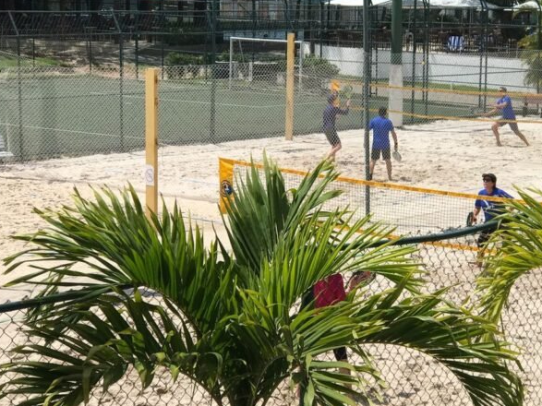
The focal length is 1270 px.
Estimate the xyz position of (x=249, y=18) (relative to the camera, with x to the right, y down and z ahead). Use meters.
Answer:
(-0.88, -7.71, 53.38)

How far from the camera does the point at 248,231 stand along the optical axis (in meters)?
4.74

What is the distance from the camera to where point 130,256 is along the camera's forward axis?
170 inches

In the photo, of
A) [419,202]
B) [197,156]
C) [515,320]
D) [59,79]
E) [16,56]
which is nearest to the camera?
[515,320]

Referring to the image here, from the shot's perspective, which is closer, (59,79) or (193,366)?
(193,366)

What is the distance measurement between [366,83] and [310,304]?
13.9 metres

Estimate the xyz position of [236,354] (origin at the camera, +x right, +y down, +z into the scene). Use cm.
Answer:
(-12, 52, 433)

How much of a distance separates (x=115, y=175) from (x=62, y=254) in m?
18.7

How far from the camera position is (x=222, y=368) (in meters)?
4.19

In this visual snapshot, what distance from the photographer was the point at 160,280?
4.33 meters

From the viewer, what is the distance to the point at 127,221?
439cm

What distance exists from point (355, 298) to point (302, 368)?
467 mm

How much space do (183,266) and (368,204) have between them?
1217cm

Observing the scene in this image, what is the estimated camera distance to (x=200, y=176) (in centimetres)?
2277

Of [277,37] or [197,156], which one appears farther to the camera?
[277,37]

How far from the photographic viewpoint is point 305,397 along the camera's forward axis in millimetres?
3809

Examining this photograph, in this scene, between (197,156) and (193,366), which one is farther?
(197,156)

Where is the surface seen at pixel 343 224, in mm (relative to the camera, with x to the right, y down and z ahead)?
(266, 79, 4614)

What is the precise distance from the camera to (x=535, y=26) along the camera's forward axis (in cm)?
3569

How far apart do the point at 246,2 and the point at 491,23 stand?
11347 millimetres

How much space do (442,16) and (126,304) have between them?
5188 cm

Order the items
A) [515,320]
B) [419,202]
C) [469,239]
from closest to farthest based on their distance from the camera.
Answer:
1. [515,320]
2. [469,239]
3. [419,202]

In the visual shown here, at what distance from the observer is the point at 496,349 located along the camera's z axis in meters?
4.54
